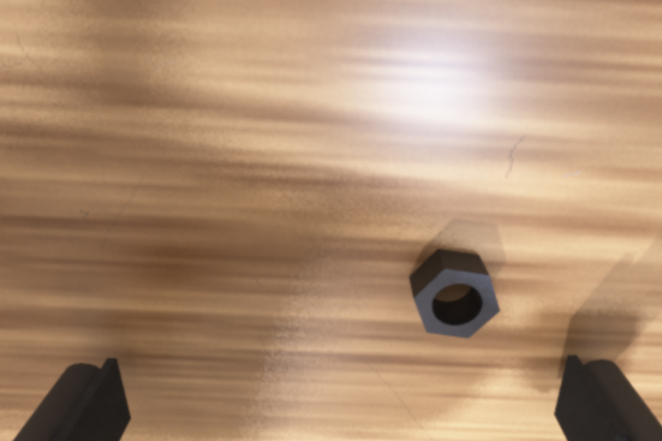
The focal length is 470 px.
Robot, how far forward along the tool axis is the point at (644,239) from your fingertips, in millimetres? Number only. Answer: 6
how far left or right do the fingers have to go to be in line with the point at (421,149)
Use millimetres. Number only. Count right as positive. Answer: 16
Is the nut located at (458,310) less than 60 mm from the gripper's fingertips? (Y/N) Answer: Y
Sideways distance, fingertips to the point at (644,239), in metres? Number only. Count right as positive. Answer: 0.065
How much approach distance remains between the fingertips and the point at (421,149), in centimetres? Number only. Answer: 0.6
